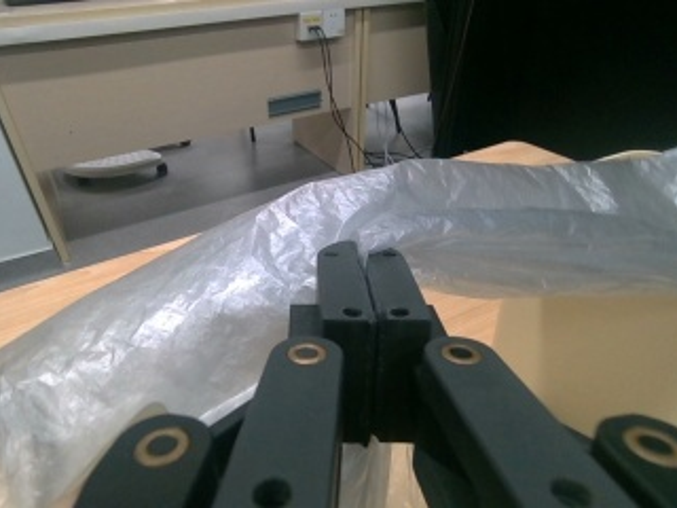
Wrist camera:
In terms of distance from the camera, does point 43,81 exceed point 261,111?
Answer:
No
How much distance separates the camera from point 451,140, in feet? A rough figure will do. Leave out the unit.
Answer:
5
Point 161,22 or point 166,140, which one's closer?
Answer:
point 161,22
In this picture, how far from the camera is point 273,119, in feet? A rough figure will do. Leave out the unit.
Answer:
5
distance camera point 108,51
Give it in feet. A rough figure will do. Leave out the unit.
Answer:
4
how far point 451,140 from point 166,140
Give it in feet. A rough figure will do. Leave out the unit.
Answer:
3
